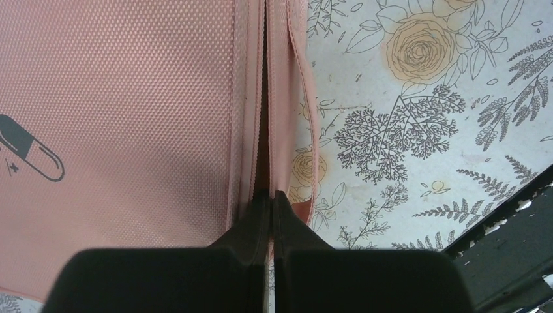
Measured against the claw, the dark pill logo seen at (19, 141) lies left.
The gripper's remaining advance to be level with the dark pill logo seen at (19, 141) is 0.3 inches.
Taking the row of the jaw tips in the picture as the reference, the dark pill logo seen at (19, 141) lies above it.
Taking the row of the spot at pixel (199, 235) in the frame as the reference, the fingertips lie above it.
